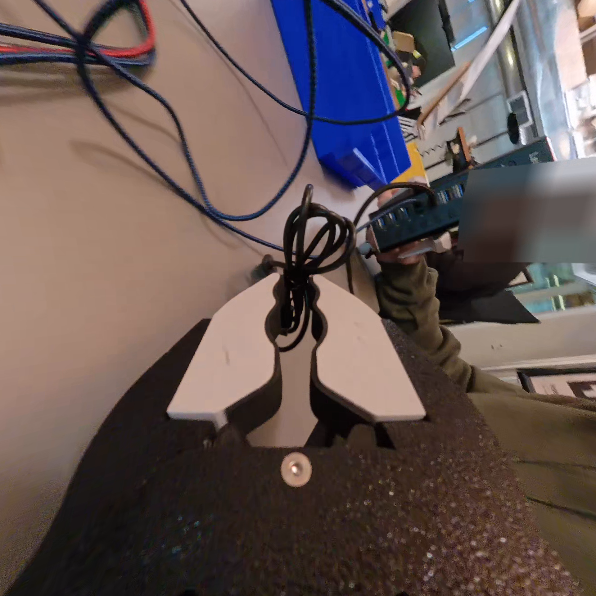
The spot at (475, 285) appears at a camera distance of 922mm.
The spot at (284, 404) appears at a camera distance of 179mm.
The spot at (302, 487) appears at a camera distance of 47mm.
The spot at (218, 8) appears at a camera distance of 235mm.
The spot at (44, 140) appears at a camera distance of 101mm.
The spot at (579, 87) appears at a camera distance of 3688mm.
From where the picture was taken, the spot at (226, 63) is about 224mm away.
